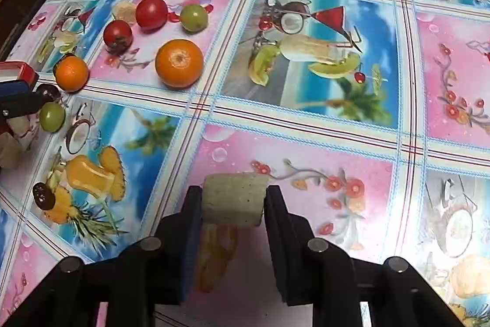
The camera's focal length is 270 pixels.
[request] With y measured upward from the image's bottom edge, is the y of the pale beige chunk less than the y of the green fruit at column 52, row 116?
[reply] yes
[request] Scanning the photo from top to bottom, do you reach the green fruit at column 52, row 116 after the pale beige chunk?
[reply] no
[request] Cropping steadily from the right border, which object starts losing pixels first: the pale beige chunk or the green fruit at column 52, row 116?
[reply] the pale beige chunk
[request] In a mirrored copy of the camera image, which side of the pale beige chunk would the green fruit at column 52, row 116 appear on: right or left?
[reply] right
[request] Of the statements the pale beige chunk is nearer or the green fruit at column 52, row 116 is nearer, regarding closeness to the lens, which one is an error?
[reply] the green fruit is nearer
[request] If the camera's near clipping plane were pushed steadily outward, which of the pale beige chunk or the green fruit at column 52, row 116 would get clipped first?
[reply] the pale beige chunk
